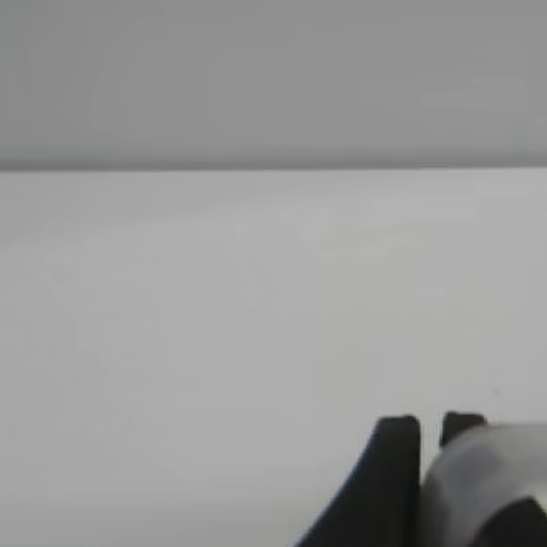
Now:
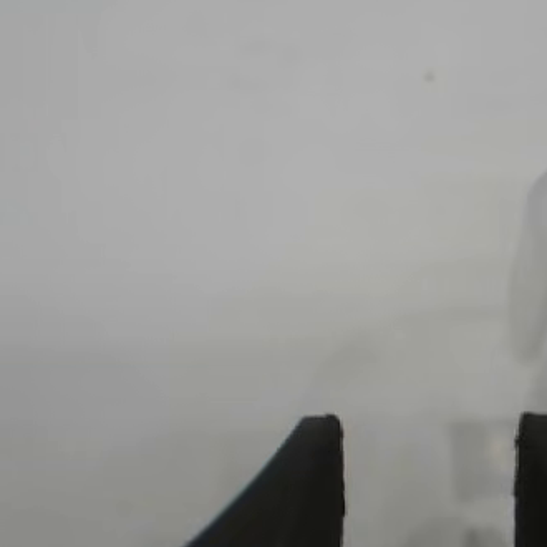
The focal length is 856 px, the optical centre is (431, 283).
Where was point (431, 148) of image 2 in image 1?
hidden
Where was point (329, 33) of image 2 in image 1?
[403, 354]
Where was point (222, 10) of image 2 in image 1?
[313, 329]
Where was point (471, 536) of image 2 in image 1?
out of view
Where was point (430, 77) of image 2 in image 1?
[491, 401]
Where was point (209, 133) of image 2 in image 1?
[297, 457]
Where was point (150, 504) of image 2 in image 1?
out of view
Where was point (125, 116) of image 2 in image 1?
[226, 439]
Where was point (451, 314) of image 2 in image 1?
out of view
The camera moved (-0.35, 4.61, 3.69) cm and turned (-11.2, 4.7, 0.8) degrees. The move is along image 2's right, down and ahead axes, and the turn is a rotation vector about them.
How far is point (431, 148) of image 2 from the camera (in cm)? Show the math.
In image 1: hidden, so can't triangulate
Depth ≈ 24.4 cm
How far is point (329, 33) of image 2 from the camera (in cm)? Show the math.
In image 1: (403, 354)
Lens distortion: small
Corrected for the turn = (403, 354) rotated by (11.2, -4.7, -0.8) degrees = (332, 187)
Parallax in y = 187 - 33 = 154 px
Pixels from centre = 187 - 283 = -96 px
Depth = (focal length * move down - pixels from centre * move ahead) / parallax = (856 * 4.61 - (-96) * 3.69) / 154 = (3946.16 - (-354.24)) / 154 = 4300.4 / 154 = 27.9 cm
